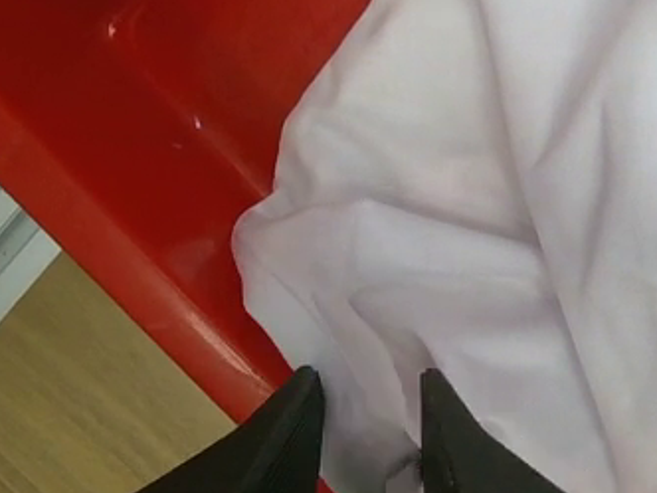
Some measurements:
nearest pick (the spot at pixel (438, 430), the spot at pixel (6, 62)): spot at pixel (438, 430)
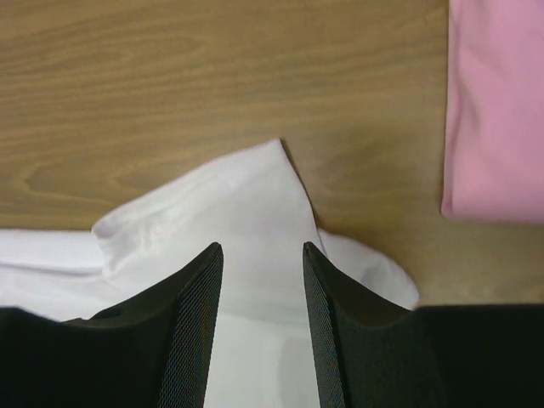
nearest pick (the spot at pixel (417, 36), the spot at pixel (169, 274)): spot at pixel (417, 36)
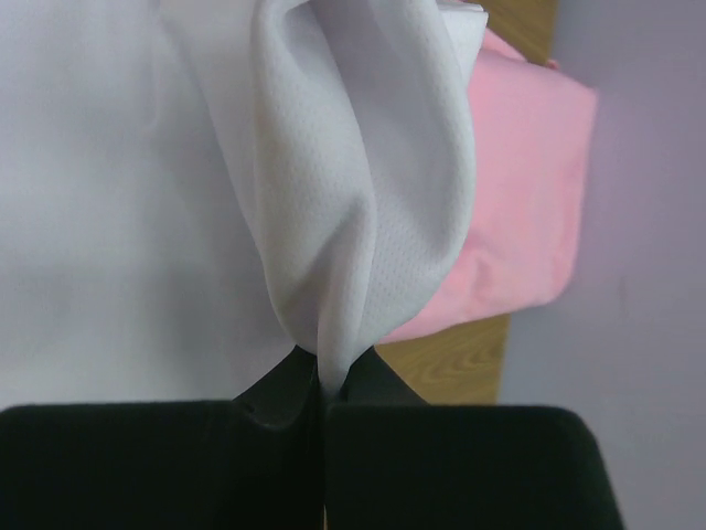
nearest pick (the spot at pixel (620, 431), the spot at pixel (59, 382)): spot at pixel (59, 382)
